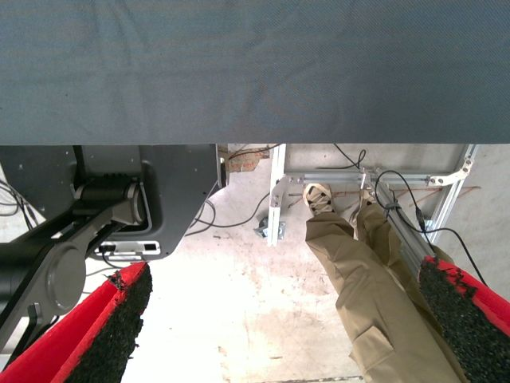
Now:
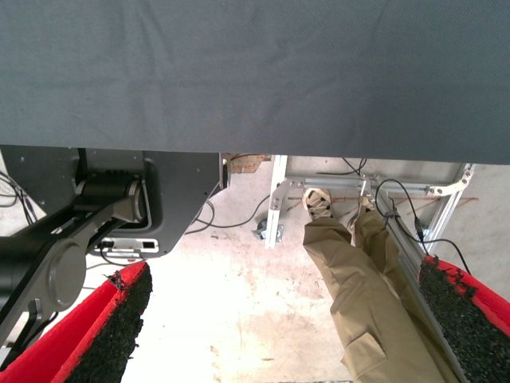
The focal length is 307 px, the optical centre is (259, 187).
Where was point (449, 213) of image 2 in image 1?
[451, 202]
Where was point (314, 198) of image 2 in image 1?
[314, 193]
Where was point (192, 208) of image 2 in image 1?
[192, 208]
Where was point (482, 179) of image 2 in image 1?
[483, 168]
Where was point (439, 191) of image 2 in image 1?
[440, 180]
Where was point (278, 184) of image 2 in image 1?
[277, 181]
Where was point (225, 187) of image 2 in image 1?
[223, 185]
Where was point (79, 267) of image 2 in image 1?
[78, 271]
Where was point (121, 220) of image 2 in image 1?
[121, 223]
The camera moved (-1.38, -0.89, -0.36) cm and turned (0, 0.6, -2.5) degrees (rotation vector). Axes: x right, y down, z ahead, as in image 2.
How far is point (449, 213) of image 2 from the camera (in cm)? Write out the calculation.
Match in image 1: (451, 202)
Lens distortion: small
Without the rotation = (451, 202) rotated by (0, -0.6, 2.5) degrees = (446, 210)
Disparity in x = 446 − 449 = -3 px, too small to triangulate
Depth by eye ≈ 132.7 cm
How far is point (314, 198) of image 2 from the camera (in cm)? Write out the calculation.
Match in image 1: (314, 193)
Lens distortion: small
Without the rotation = (314, 193) rotated by (0, -0.6, 2.5) degrees = (310, 195)
Disparity in x = 310 − 314 = -4 px, too small to triangulate
Depth by eye ≈ 133.6 cm
